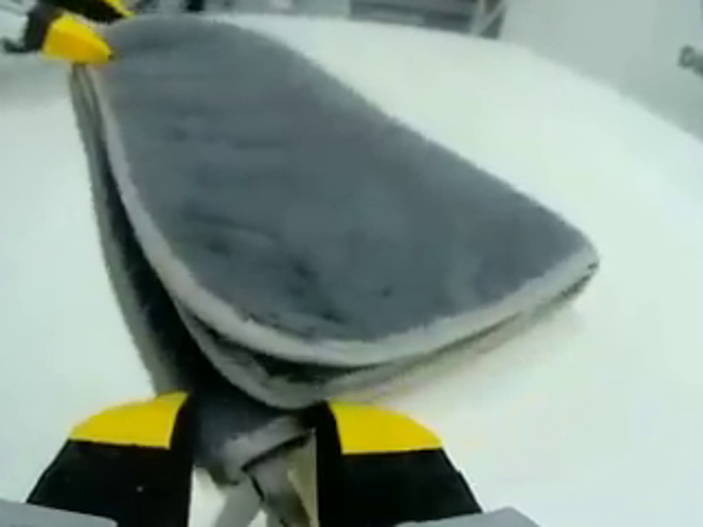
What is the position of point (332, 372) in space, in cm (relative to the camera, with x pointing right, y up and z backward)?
(-0.4, -2.9, -12.5)

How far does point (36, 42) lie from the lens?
238 millimetres

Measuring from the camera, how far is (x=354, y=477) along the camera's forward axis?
0.083 metres

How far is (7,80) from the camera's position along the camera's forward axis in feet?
0.921

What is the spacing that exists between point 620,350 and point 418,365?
0.408ft

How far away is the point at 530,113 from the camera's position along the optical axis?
1.642 ft

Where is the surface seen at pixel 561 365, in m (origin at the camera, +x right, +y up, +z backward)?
(0.091, -0.046, -0.184)

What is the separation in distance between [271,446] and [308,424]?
0.012 meters

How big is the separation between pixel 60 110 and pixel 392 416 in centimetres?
28.6

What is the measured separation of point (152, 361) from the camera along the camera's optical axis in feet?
0.457

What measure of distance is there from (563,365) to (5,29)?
1.258 feet

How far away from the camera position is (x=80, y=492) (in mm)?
64

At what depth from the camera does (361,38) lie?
63.4 cm

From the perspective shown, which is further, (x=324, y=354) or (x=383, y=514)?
(x=324, y=354)

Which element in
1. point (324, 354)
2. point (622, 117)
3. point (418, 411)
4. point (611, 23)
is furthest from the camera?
point (611, 23)

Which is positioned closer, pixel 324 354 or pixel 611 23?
pixel 324 354

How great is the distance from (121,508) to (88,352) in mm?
86

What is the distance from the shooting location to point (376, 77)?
462 mm

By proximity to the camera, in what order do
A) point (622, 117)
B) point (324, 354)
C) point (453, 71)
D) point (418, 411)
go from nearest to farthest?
1. point (324, 354)
2. point (418, 411)
3. point (453, 71)
4. point (622, 117)

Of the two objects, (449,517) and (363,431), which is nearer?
(449,517)

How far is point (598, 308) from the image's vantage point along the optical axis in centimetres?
22.3

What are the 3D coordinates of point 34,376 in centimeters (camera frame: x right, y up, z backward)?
(-9.5, -4.0, -11.8)

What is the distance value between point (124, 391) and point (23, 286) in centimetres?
6.2
